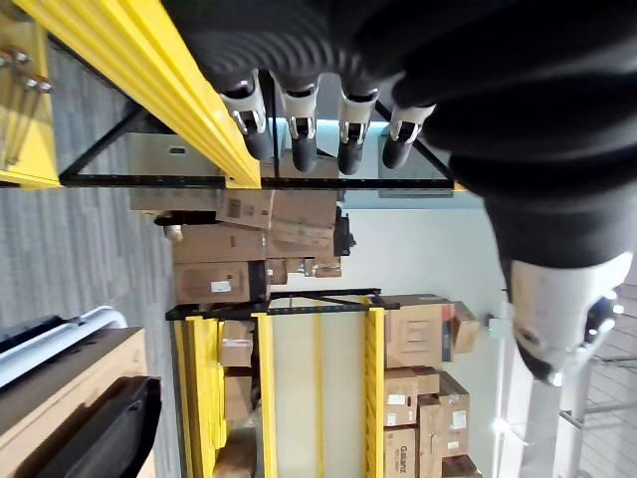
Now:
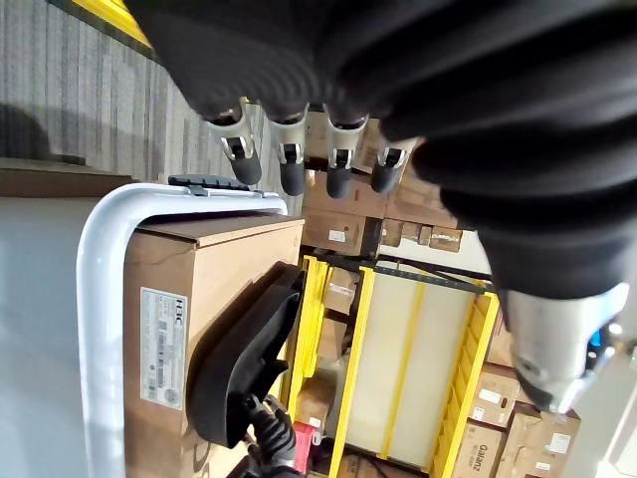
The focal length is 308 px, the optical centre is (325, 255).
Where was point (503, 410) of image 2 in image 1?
[410, 408]
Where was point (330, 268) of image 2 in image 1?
[220, 323]
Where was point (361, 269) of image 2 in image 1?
[254, 316]
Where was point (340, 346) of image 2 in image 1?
[249, 401]
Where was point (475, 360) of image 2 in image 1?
[377, 371]
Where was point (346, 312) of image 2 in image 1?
[248, 364]
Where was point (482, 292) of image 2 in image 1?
[368, 308]
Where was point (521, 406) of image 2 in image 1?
[423, 399]
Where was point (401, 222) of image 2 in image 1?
[284, 259]
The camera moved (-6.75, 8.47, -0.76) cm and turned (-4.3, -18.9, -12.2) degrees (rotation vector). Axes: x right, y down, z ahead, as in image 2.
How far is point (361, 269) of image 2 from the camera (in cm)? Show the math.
Match in image 1: (254, 316)
Lens distortion: small
Corrected for the turn = (254, 316) rotated by (4.3, 18.9, 12.2) degrees = (348, 286)
Disparity in y = 286 - 269 = 17 px
Pixels from centre = 286 - 255 = 31 px
Depth = (focal length * move down - pixels from centre * move ahead) / disparity = (308 * 8.47 - 31 * (-0.76)) / 17 = (2608.76 - (-23.56)) / 17 = 2632.32 / 17 = 154.8 cm
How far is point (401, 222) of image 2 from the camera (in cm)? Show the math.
Match in image 1: (284, 259)
Lens distortion: small
Corrected for the turn = (284, 259) rotated by (4.3, 18.9, 12.2) degrees = (389, 238)
Disparity in y = 238 - 222 = 16 px
Pixels from centre = 238 - 255 = -17 px
Depth = (focal length * move down - pixels from centre * move ahead) / disparity = (308 * 8.47 - (-17) * (-0.76)) / 16 = (2608.76 - 12.92) / 16 = 2595.84 / 16 = 162.2 cm
